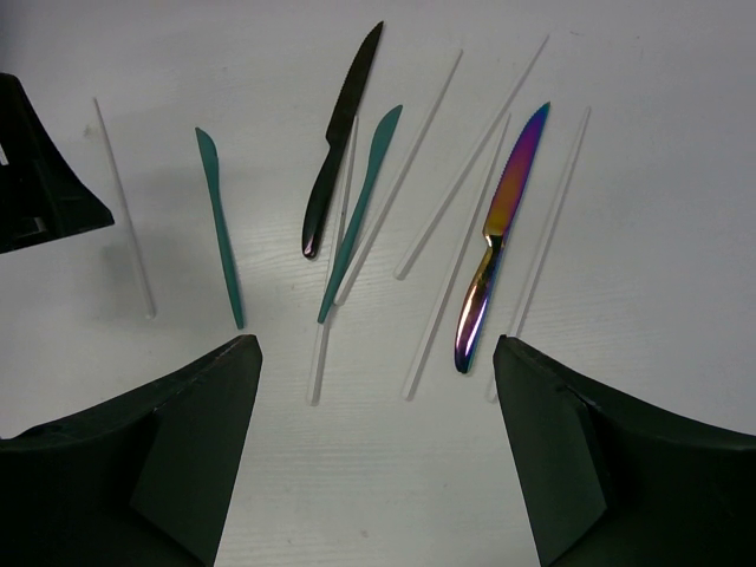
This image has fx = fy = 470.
Tell me which way, left or right, the TCP should go for the iridescent knife at [502, 236].
Right
At what distance from the camera does the black knife at [343, 142] appear? Round it.
0.38 m
How far across, left or right, is the black knife at [343, 142] from the jaws? Round it.
0.03 m to the left
Forward distance along the approach axis, fingertips to the iridescent knife at [502, 236]? Round it.
0.16 m
